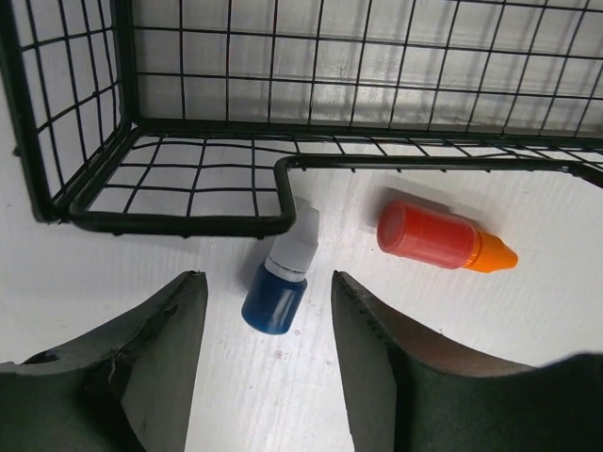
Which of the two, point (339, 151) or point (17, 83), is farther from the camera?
point (339, 151)

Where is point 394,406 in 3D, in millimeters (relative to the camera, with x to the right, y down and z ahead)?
(16, 32, 73)

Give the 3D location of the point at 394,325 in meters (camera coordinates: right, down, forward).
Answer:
(0.021, 0.022, 0.093)

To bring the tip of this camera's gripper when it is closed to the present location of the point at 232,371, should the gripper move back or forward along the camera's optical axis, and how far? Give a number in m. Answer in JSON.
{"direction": "forward", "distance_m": 0.053}

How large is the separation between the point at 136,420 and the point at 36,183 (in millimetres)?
47

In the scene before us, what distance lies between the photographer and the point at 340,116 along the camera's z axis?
149 mm

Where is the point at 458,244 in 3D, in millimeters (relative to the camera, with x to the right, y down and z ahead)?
(61, 7, 164)

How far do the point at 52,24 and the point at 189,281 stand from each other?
0.092 metres

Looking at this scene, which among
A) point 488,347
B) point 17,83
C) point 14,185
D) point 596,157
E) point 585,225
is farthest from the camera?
point 488,347

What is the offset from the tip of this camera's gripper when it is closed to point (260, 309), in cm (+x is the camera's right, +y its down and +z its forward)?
(-0.4, 1.3, 1.4)

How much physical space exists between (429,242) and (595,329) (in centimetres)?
13.2

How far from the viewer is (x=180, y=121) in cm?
13.9

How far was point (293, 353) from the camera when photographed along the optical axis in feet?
0.661

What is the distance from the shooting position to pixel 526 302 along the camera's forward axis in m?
0.208

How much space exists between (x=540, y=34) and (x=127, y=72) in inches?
5.54

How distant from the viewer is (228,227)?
0.080 m

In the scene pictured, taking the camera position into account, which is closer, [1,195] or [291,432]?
[1,195]

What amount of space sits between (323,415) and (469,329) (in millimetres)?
91

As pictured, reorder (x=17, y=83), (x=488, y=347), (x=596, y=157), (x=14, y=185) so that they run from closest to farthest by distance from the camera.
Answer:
(x=17, y=83) < (x=14, y=185) < (x=596, y=157) < (x=488, y=347)

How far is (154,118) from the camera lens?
0.138 meters

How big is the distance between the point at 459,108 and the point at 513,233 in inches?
2.63

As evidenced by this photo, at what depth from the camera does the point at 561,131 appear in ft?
0.538

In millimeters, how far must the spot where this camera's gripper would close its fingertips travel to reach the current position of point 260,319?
22

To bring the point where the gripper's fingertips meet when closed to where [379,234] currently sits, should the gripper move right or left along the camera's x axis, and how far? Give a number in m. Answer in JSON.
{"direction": "right", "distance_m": 0.044}

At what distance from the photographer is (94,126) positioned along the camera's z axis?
5.46 inches

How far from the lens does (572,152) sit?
0.163 meters
